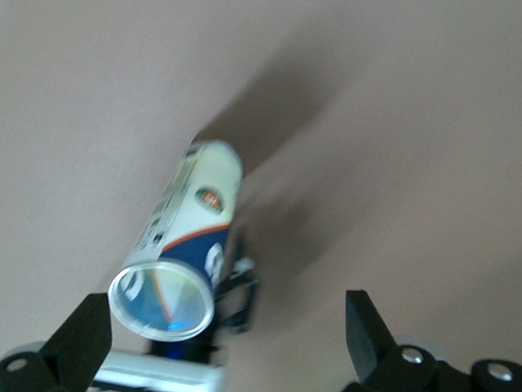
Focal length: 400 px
Operator: I need to know whether the can at pixel 181,234 is less than 300 millimetres from the hand's fingertips. Answer yes or no.
Robot: Yes.
